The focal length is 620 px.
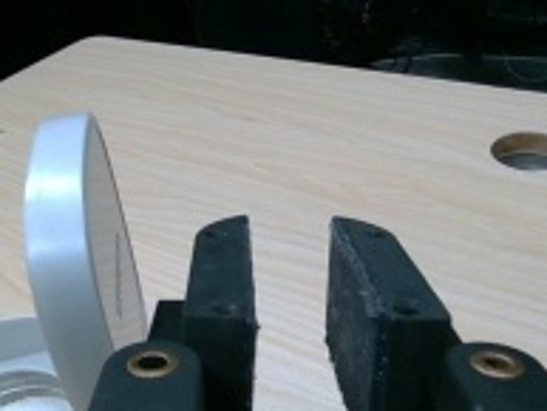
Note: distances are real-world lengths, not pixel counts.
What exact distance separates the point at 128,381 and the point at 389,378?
0.107 ft

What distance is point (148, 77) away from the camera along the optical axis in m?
0.621

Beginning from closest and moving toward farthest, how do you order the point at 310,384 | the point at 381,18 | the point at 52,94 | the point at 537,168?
1. the point at 310,384
2. the point at 537,168
3. the point at 52,94
4. the point at 381,18

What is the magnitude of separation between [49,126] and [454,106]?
397 millimetres

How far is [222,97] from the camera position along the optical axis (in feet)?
1.822

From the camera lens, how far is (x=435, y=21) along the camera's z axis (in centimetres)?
190.8

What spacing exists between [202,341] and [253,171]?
0.378 meters

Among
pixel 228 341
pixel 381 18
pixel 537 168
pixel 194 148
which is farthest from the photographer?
pixel 381 18

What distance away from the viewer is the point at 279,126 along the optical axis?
0.499 m

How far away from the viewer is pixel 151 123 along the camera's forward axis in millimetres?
535

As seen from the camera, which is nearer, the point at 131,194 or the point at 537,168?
the point at 537,168

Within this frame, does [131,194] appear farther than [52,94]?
No

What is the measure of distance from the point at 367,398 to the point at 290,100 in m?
0.467

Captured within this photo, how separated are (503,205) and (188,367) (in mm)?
345

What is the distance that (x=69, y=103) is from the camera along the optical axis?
1.963 ft

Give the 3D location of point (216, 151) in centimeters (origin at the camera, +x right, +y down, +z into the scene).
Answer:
(-4.5, -4.2, 48.0)

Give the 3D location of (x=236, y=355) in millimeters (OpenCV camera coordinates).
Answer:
(-5, 18, 75)

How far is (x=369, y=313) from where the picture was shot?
0.079 m

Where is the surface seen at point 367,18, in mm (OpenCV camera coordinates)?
(286, -578, 1949)

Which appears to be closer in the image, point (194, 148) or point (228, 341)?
point (228, 341)

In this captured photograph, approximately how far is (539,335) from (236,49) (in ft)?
4.848

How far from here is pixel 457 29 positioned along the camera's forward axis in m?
1.809

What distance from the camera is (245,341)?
7.5 centimetres
